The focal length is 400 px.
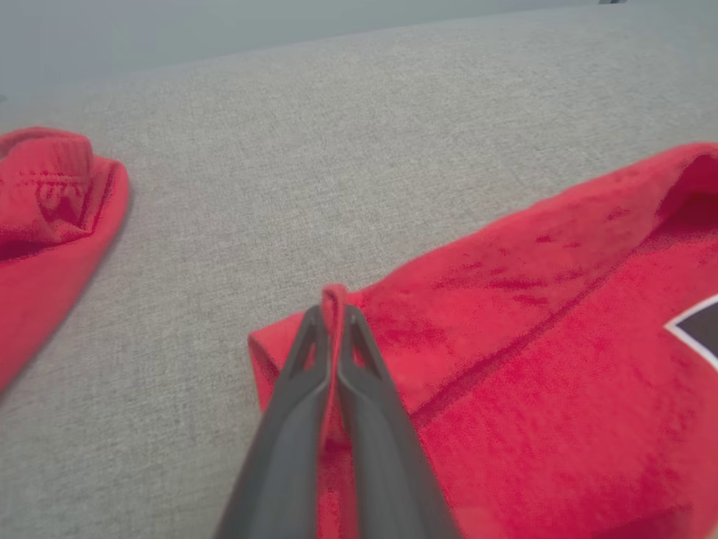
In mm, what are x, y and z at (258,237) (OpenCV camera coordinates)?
(-42, -13, 169)

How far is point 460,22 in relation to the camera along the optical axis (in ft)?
1.053

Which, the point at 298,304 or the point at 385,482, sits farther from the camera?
the point at 298,304

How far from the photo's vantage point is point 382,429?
6.8 centimetres

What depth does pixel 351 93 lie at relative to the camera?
242 mm

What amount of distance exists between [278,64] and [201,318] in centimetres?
20.3

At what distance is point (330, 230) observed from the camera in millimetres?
172

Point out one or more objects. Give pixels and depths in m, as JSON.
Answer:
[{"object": "wall", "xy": [225, 22], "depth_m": 0.525}]

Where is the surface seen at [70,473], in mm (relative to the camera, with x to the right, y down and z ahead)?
(-86, 61, 116)

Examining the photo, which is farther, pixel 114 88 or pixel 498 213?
pixel 114 88

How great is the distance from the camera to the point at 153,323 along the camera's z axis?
0.475ft

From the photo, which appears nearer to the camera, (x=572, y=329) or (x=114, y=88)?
(x=572, y=329)

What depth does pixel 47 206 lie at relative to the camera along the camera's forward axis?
0.138 m

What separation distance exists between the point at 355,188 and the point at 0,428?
0.517 ft

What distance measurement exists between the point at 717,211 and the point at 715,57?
0.197 m

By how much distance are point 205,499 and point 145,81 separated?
0.878 ft

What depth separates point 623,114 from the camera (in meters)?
0.225

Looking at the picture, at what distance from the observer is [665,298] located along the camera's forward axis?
0.147 meters
